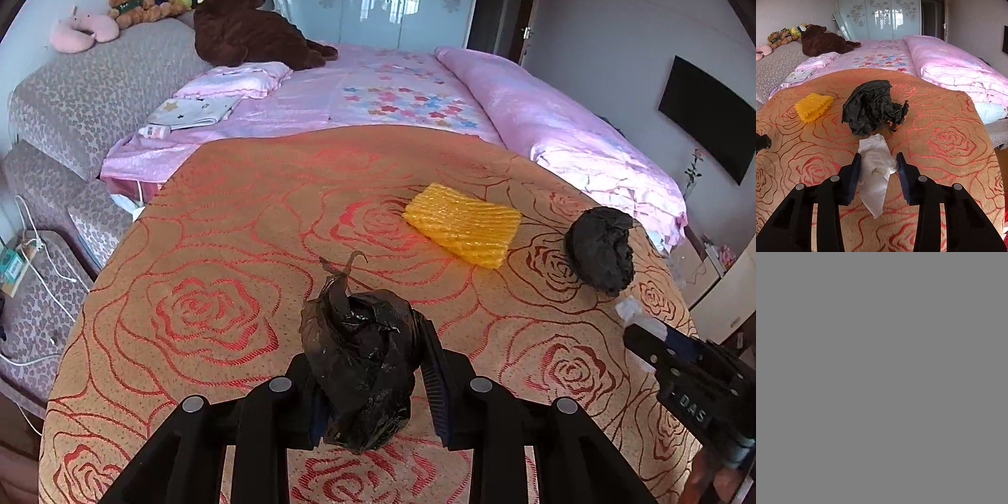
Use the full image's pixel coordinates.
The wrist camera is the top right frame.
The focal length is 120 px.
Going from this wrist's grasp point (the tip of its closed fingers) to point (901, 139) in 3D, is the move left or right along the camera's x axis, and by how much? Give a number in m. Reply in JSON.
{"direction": "right", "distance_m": 0.028}

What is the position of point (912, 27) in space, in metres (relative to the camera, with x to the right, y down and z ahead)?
(0.843, -2.677, 2.343)

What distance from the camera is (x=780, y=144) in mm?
152

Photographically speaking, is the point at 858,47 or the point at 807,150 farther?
the point at 858,47

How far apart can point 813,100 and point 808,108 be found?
0.97 inches

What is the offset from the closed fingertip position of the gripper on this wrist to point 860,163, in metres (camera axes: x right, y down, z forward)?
(-0.017, -0.003, -0.022)

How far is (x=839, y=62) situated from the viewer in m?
0.87

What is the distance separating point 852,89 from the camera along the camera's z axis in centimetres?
25.0

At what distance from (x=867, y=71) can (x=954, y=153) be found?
0.32 meters

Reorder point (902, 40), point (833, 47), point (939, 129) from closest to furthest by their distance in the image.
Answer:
1. point (939, 129)
2. point (833, 47)
3. point (902, 40)

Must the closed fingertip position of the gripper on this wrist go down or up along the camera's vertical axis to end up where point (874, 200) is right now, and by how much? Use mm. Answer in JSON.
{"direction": "down", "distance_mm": 22}

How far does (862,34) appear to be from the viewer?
8.570 feet

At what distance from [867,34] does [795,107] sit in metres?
3.50

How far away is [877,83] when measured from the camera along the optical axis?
13.9 centimetres

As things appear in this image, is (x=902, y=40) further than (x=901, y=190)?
Yes

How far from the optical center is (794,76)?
0.76m

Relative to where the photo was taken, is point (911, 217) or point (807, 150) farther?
point (807, 150)

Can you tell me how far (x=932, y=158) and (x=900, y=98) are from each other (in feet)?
0.42

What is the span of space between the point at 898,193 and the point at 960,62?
2.221ft

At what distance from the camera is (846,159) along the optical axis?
13.9 centimetres

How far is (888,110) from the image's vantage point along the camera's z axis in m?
0.14

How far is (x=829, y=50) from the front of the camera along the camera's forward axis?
1.03m

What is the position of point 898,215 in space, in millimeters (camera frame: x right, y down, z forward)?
(17, 90, 94)

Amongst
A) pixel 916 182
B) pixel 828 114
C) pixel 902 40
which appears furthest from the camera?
pixel 902 40

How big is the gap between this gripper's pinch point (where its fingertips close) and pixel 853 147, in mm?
42

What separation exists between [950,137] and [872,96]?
125mm

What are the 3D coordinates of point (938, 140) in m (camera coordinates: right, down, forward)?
(0.079, 0.020, 0.153)
